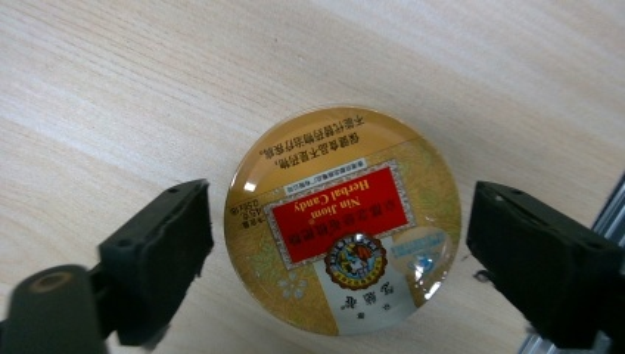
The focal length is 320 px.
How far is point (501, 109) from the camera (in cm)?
11.3
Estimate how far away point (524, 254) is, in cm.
6.9
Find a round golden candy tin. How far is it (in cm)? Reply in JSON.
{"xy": [344, 204], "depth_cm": 9.5}
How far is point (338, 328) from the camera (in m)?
0.100
